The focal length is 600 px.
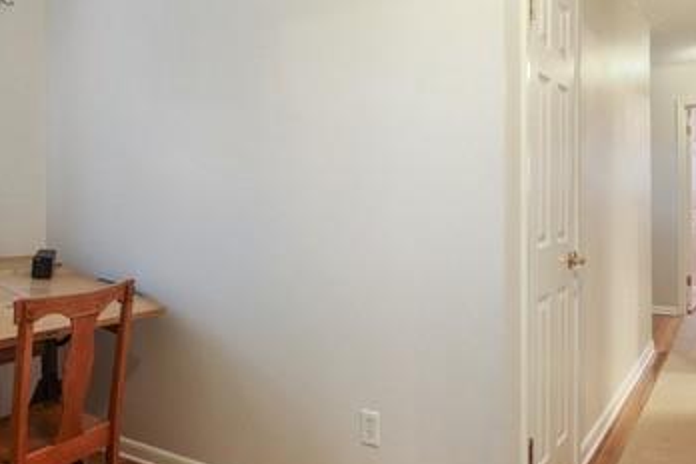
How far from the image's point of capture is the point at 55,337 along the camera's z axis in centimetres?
214

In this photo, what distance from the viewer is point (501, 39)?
1.77 m

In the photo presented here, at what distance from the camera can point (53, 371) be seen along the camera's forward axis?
257 centimetres

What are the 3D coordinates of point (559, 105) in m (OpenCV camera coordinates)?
(0.84, -0.51, 2.32)

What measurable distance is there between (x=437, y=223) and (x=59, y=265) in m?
2.05

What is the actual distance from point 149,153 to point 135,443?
4.35 feet

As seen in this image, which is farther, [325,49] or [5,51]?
[5,51]

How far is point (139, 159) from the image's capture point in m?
2.79

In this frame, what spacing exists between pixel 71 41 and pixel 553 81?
93.0 inches

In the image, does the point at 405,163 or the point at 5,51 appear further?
the point at 5,51

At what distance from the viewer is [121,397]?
2123 mm

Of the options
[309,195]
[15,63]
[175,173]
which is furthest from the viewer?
[15,63]

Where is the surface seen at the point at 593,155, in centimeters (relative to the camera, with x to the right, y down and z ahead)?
(116, -37, 278)

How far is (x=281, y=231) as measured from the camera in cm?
231

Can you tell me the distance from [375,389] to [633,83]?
8.95ft

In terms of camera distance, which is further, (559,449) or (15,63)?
(15,63)

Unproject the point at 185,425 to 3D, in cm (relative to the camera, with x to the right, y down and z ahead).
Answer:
(-69, 82, 268)

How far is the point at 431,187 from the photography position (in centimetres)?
194

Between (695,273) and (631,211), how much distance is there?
3.41 metres

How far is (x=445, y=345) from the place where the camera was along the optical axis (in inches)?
76.9

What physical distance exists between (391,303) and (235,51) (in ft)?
3.91

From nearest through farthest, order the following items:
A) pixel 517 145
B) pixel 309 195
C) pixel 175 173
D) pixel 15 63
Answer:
pixel 517 145, pixel 309 195, pixel 175 173, pixel 15 63

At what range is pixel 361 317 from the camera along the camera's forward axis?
6.98ft
